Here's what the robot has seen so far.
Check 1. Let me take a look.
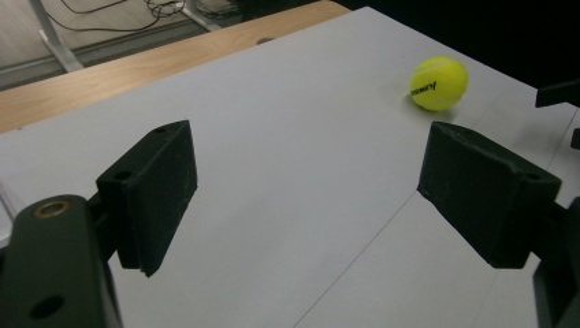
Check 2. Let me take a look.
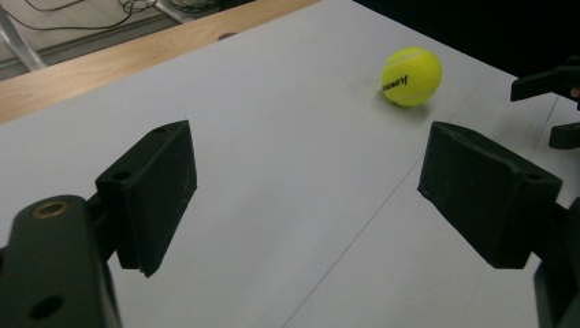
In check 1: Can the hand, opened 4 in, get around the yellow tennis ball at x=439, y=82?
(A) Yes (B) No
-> (A) Yes
